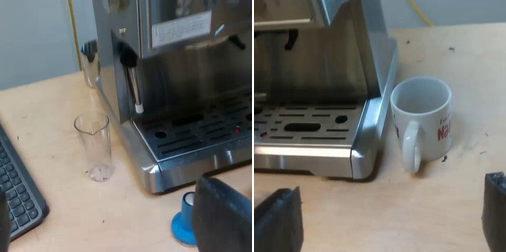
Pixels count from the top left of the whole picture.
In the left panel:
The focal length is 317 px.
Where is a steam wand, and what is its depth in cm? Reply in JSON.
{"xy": [135, 89], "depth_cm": 50.5}
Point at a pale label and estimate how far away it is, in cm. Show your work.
Pixel: (180, 26)
Opposite edges: (151, 37), (211, 21)
Span in pixels = √((211 − 151)² + (37 − 21)²) = 62 px
Real span ≈ 6.9 cm
Depth = focal length × real span ÷ span in pixels = 317 × 6.9 ÷ 62 = 35.3 cm
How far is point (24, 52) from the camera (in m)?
1.027
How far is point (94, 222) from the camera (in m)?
0.471
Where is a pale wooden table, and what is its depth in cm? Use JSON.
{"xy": [52, 100], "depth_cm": 74.5}
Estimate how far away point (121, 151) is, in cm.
57.7
